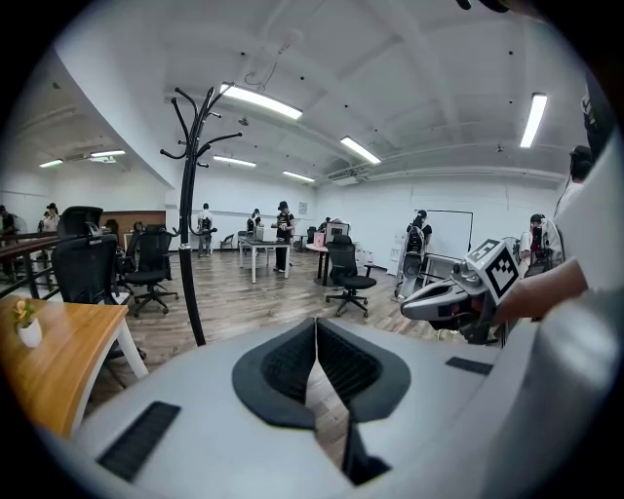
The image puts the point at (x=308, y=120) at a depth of 2.67 meters.
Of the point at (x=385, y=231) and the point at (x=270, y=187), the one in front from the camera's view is the point at (x=385, y=231).
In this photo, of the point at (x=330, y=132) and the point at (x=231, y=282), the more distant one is the point at (x=330, y=132).
